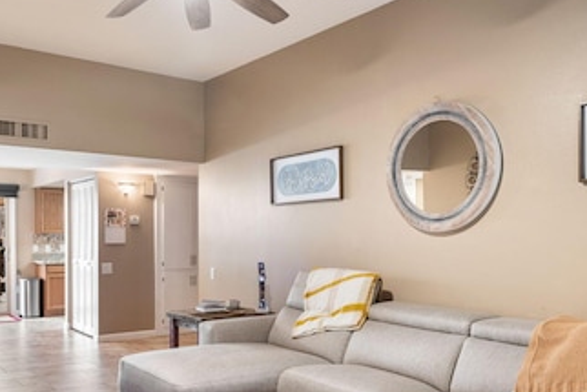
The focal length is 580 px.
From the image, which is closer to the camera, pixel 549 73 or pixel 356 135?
pixel 549 73

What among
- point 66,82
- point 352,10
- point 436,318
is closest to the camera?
point 436,318

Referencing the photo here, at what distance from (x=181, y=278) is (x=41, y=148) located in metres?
3.03

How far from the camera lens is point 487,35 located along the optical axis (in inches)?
138

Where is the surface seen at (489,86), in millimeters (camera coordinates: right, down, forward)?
(1140, -635, 3491)

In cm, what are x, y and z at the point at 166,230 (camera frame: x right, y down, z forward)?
(-162, 45, 721)

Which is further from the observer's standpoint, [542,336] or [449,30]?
[449,30]

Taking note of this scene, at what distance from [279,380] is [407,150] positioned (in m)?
1.74

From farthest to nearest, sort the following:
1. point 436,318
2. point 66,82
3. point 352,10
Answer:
1. point 66,82
2. point 352,10
3. point 436,318

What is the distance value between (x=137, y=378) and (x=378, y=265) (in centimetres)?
182

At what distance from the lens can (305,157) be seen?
474 cm

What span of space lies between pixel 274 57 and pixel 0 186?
6499mm

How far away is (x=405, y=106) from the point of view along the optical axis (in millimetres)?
3986

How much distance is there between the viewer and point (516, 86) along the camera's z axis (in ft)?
11.0

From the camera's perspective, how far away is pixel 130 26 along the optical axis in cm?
430

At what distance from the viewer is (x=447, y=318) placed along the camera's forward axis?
10.9 feet

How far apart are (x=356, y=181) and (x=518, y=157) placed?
4.18ft

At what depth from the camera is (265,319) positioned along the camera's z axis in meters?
4.35

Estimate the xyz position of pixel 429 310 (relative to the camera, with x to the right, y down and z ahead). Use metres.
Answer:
(0.81, 0.70, 3.49)

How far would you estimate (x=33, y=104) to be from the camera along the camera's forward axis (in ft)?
15.7

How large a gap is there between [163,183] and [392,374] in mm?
4667

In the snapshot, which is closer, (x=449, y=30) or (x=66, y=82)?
(x=449, y=30)

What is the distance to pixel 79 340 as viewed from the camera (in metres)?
6.94
